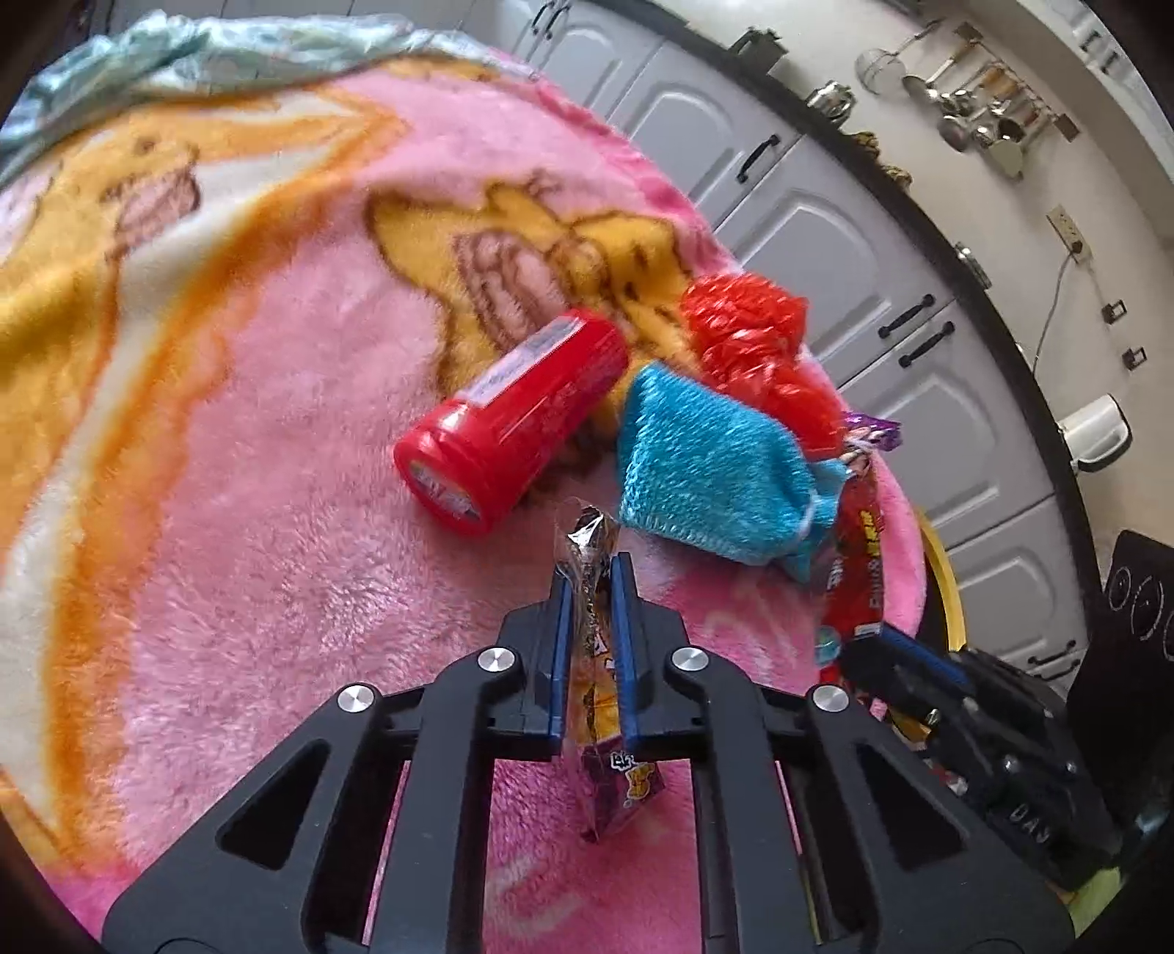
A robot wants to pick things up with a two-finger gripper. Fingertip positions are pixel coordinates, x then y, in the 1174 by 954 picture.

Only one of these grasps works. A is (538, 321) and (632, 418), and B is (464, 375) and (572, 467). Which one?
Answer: B

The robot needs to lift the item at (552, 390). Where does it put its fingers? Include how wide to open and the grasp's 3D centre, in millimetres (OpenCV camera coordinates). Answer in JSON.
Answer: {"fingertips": [[465, 371], [580, 463]], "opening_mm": 50, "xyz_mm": [-22, -16, 149]}

